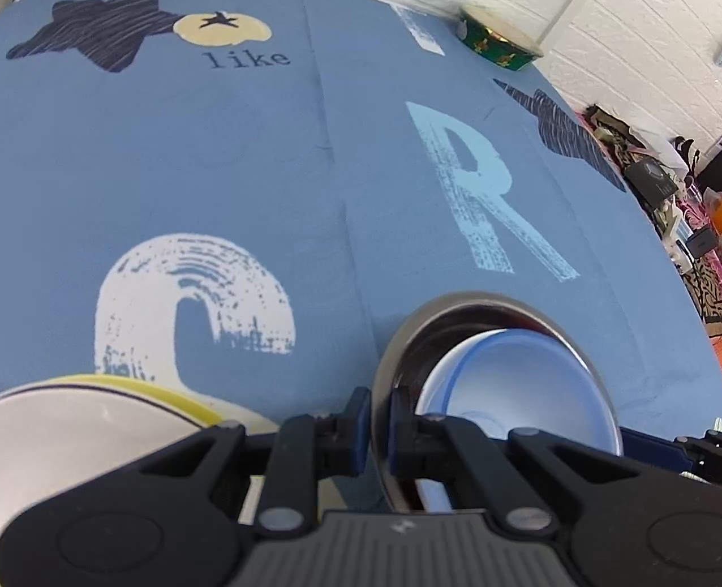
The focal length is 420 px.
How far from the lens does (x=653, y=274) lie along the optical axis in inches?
15.44

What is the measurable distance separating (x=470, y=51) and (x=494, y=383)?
0.58 m

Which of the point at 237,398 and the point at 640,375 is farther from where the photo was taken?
the point at 640,375

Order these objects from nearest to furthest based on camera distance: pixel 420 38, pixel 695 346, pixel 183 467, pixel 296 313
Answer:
1. pixel 183 467
2. pixel 296 313
3. pixel 695 346
4. pixel 420 38

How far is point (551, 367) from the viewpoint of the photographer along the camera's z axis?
17.0cm

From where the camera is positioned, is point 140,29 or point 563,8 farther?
point 563,8

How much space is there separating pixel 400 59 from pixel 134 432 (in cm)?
47.2

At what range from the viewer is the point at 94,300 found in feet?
0.58

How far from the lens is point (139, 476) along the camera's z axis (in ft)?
0.22

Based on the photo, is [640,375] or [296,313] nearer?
[296,313]

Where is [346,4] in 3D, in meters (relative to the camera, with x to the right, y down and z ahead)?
(-0.034, -0.416, 0.507)

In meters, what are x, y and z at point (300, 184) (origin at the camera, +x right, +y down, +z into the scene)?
(-0.040, -0.071, 0.267)

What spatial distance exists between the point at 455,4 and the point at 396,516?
797 millimetres

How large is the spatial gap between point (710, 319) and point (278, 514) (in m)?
0.84

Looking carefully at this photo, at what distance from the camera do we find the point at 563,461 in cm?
7.5

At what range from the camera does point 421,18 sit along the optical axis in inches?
22.97

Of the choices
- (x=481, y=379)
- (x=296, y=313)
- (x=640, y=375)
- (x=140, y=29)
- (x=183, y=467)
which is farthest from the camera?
(x=140, y=29)

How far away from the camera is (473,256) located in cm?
28.7

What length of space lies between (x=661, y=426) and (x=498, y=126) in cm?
35.1

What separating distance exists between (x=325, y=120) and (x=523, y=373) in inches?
9.72

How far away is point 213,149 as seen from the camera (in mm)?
258

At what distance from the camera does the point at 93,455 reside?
116 mm

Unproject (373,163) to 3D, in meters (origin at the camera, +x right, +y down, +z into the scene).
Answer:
(0.008, -0.097, 0.305)
